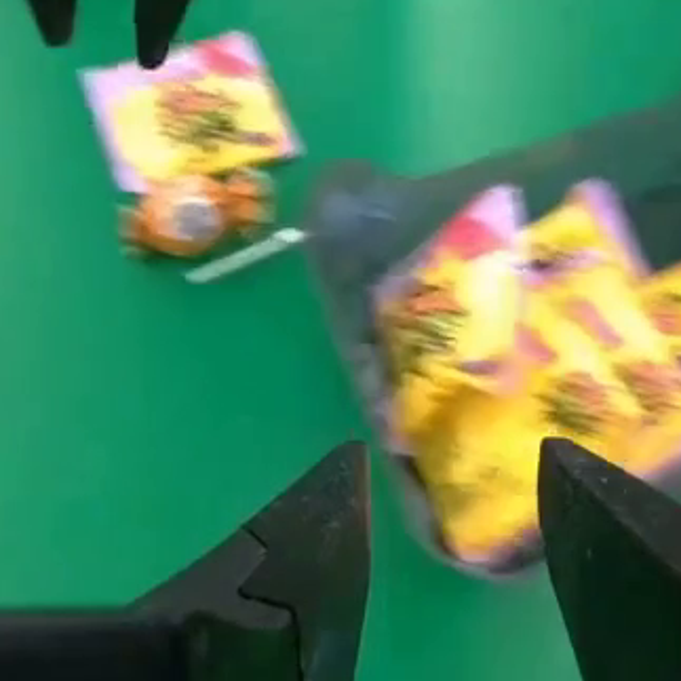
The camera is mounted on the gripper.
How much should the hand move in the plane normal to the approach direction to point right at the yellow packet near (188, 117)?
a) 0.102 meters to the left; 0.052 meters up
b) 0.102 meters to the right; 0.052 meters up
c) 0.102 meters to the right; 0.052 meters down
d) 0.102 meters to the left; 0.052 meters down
a
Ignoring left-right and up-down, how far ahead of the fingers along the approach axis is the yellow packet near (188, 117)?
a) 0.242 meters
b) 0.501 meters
a
